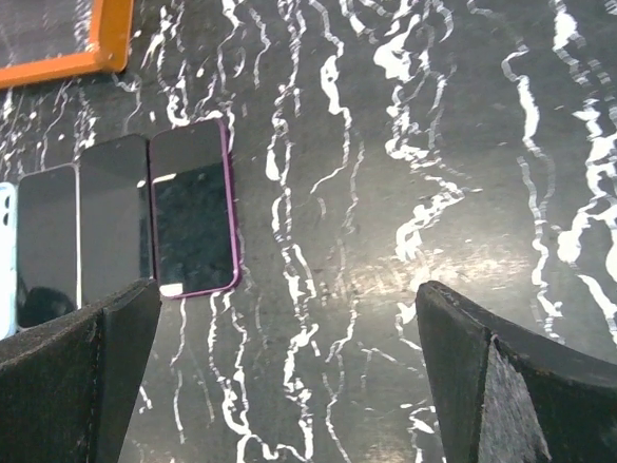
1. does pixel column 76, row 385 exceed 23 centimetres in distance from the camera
no
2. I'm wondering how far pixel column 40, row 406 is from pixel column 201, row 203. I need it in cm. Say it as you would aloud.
thirty-one centimetres
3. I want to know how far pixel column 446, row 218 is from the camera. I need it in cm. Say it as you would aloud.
thirty-three centimetres
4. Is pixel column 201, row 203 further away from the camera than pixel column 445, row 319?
yes
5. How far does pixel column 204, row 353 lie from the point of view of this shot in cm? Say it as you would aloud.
thirty-six centimetres
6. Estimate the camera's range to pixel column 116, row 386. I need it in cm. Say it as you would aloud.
twelve centimetres
